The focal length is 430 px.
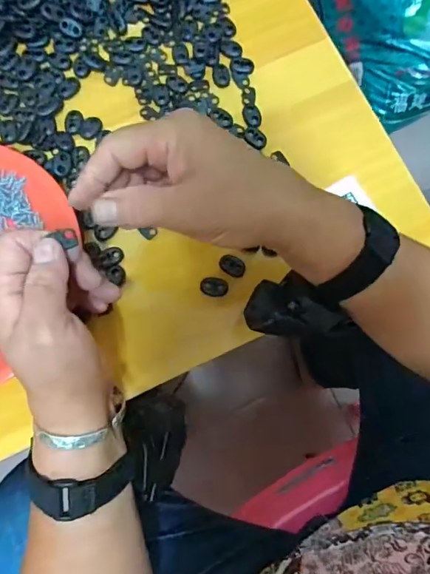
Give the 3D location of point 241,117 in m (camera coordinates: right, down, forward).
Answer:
(0.023, -0.149, 0.383)

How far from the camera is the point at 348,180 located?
0.370m

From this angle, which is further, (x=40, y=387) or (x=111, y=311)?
(x=111, y=311)

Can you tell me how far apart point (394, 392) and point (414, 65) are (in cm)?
64.0

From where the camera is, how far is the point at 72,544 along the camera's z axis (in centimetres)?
25.9

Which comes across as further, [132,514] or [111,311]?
[111,311]

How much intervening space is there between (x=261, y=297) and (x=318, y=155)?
17.6cm

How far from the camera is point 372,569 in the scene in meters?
0.225

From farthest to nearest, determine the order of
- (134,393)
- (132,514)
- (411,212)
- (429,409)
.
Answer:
(429,409) > (411,212) > (134,393) > (132,514)

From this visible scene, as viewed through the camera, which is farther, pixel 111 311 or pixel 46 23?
pixel 46 23

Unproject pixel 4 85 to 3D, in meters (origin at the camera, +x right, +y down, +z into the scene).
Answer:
(-0.183, -0.175, 0.377)

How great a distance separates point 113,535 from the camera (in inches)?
10.62

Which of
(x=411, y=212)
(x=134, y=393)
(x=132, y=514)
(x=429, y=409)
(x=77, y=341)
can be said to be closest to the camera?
(x=77, y=341)

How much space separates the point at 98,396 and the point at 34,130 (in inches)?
9.54

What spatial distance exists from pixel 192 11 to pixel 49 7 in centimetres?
12.5

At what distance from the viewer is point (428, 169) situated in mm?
1017

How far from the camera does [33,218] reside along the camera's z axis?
349 millimetres

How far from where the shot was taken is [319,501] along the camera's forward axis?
507 mm

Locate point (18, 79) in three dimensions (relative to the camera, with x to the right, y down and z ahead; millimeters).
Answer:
(-171, -180, 377)

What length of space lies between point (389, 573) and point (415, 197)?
28.1 cm

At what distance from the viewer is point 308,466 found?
1.813 ft

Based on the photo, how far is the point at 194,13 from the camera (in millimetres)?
392

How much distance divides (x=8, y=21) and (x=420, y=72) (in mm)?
712
